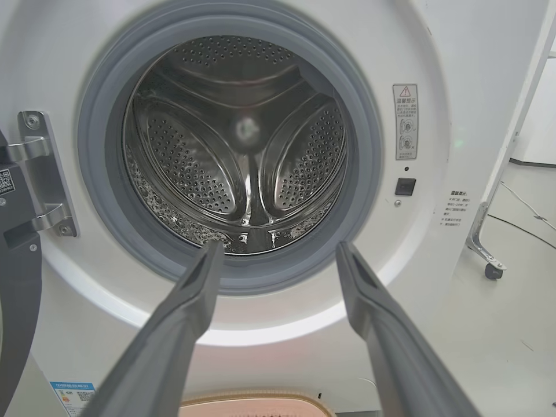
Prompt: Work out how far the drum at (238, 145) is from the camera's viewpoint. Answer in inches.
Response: About 26.3 inches.

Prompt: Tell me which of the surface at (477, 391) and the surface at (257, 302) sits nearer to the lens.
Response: The surface at (257, 302).

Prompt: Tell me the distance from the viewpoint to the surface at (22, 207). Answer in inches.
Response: About 10.5 inches.

